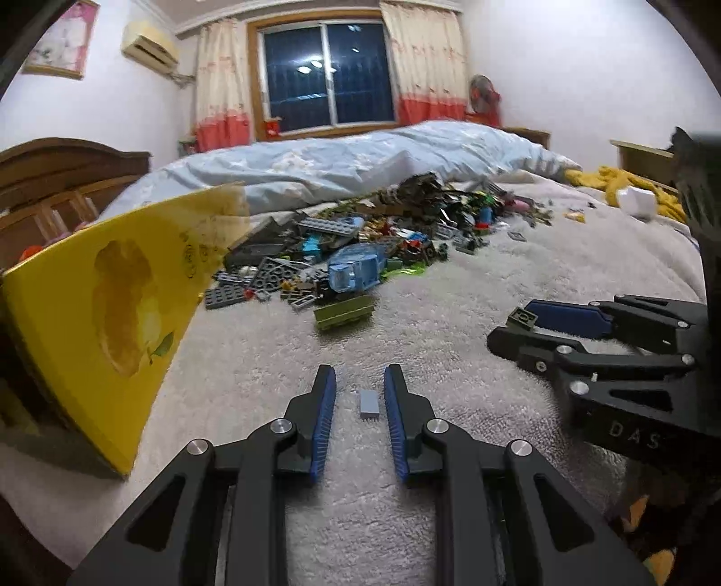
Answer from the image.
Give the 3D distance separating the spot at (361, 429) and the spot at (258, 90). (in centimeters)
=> 308 cm
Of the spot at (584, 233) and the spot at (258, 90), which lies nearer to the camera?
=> the spot at (584, 233)
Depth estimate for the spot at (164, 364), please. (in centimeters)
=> 13 cm
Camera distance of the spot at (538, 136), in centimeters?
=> 159 cm
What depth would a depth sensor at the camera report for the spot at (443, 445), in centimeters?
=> 7 cm
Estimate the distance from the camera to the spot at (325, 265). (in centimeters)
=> 24 cm
